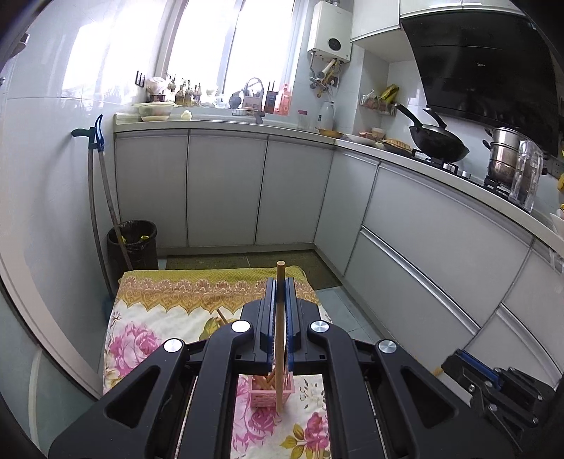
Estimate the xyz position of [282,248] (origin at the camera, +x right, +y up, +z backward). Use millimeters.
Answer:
(3, -114, -1411)

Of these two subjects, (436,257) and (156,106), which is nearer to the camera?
(436,257)

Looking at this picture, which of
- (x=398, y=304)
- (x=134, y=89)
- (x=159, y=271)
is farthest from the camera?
(x=134, y=89)

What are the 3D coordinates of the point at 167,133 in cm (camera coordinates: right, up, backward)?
(-54.6, 46.4, -85.8)

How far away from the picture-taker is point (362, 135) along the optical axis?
138.4 centimetres

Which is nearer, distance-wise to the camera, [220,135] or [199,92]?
[220,135]

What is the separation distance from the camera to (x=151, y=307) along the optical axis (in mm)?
485

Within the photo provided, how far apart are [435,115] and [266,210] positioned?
104.8cm

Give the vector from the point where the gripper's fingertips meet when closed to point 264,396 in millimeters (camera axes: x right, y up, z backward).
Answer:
(-30, -253, -166)

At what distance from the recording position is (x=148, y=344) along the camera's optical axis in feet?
1.266

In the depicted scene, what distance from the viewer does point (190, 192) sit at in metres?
1.038

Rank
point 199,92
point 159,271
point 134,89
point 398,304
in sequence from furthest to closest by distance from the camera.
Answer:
point 199,92 > point 134,89 > point 398,304 > point 159,271

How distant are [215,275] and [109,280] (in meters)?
0.507

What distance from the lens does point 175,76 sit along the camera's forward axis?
3.761 feet

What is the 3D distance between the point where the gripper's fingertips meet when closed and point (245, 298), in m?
0.510

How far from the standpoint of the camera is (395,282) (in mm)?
803

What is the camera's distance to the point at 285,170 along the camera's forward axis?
3.801 feet

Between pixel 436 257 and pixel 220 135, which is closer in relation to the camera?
pixel 436 257

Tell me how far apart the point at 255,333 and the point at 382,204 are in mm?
924

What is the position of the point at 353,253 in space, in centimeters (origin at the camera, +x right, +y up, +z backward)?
(36.6, -11.6, -108.0)

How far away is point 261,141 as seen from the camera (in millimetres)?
1043

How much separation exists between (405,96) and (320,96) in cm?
68.3

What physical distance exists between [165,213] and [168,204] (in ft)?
0.192

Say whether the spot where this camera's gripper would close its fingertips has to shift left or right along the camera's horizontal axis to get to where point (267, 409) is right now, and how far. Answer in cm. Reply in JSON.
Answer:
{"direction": "left", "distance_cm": 2.8}

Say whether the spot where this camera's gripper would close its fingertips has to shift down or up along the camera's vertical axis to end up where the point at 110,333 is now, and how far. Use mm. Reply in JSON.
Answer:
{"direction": "down", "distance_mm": 222}

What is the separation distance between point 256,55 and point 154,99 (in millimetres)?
864

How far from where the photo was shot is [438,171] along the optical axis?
1.886 feet
